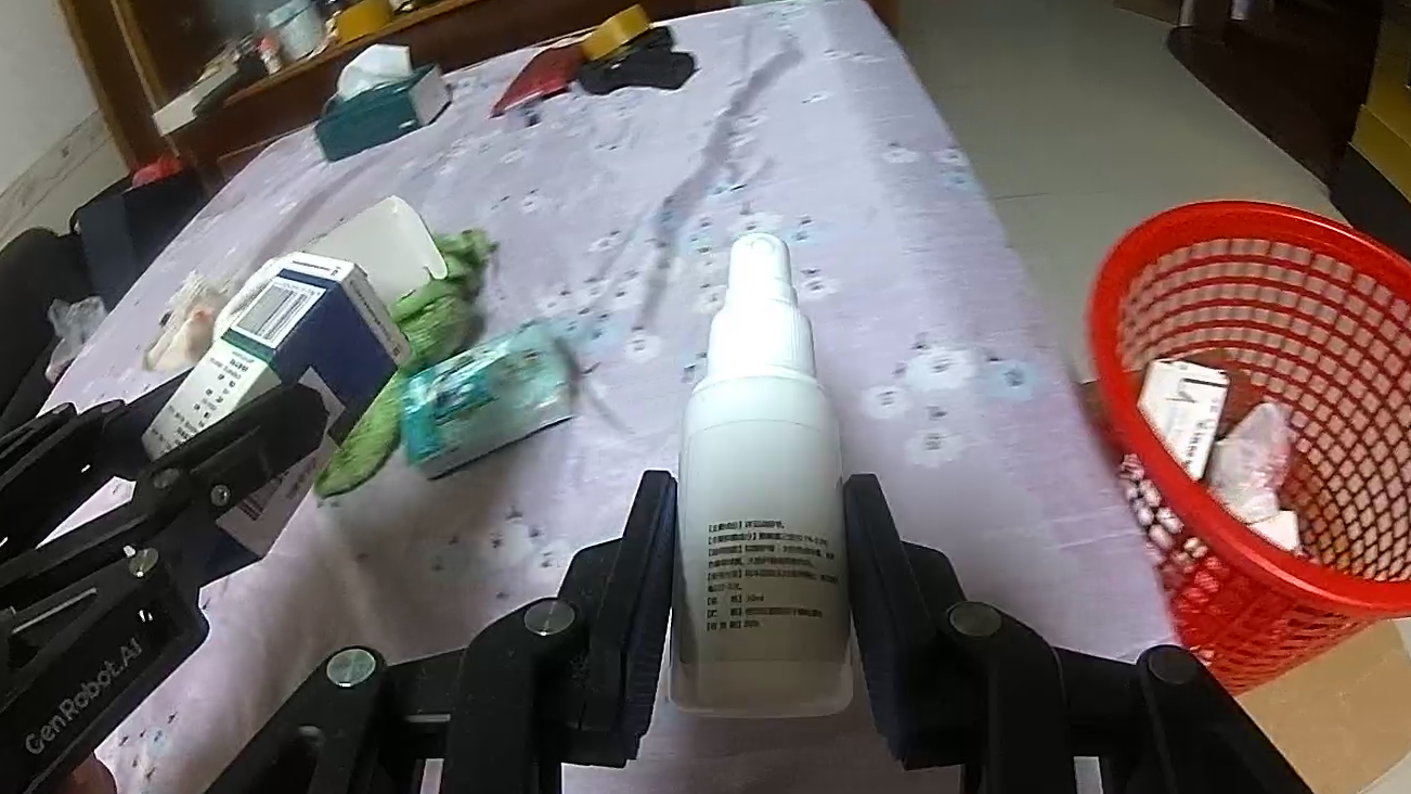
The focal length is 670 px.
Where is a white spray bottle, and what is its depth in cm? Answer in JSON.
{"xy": [761, 437], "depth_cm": 10.9}
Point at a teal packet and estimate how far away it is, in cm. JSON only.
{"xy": [484, 399], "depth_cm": 25.3}
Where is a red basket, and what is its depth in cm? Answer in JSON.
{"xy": [1308, 415], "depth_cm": 25.3}
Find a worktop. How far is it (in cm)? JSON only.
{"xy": [820, 177], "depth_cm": 37.7}
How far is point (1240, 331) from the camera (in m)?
0.27
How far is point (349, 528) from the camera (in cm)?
23.6
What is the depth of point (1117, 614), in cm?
15.6
